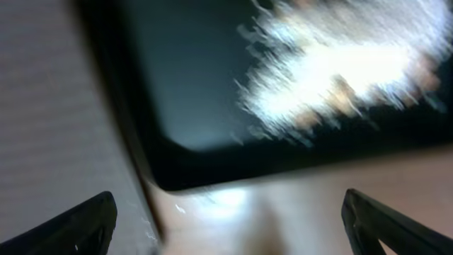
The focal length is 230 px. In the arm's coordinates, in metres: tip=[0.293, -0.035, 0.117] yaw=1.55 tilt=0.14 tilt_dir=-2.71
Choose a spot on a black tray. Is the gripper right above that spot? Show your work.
Black tray: at (167, 43)
Spot straight below the gripper: (233, 122)
Offset right in the picture ≈ -0.059 m
Offset up in the picture ≈ 0.070 m
Picture right, in the arm's axes = (cos(yaw), sin(yaw)) = (cos(1.55), sin(1.55)) = (0.021, 1.000)
Picture up, in the arm's axes = (-sin(yaw), cos(yaw)) = (-1.000, 0.021)
Move = offset right · picture right + offset up · picture up = -0.059 · (0.021, 1.000) + 0.070 · (-1.000, 0.021) = (-0.071, -0.058) m
Goal = tip + move = (0.293, -0.035) + (-0.071, -0.058) = (0.222, -0.093) m
Length of the move = √((-0.071)² + (-0.058)²) = 0.092 m
Lined up (within 0.02 m)? 0.092 ≥ 0.02, so no
